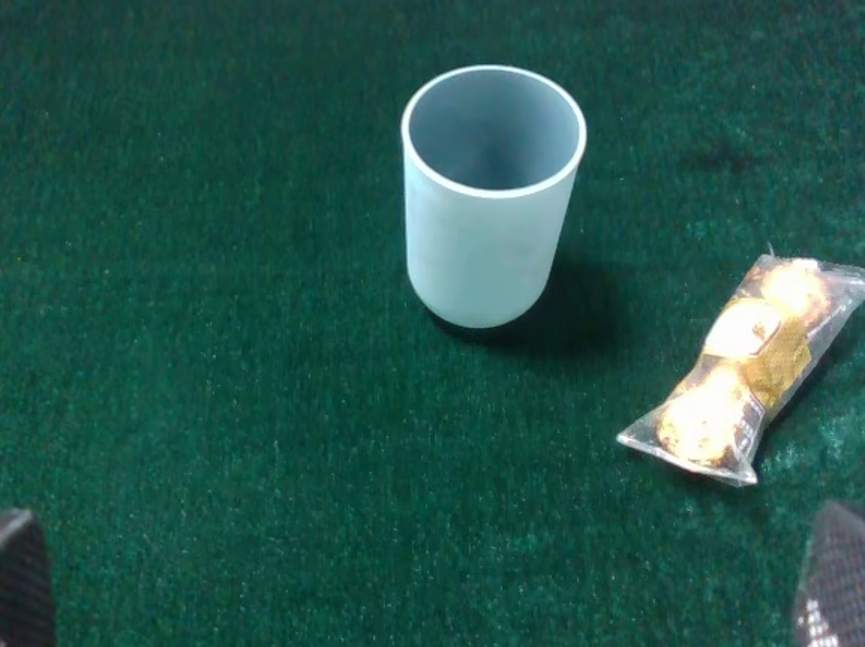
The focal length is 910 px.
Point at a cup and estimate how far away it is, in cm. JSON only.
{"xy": [490, 192], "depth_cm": 34.1}
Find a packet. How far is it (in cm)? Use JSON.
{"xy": [736, 373], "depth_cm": 38.2}
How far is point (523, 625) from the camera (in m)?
0.36
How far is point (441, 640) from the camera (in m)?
0.35
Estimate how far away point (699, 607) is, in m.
0.36
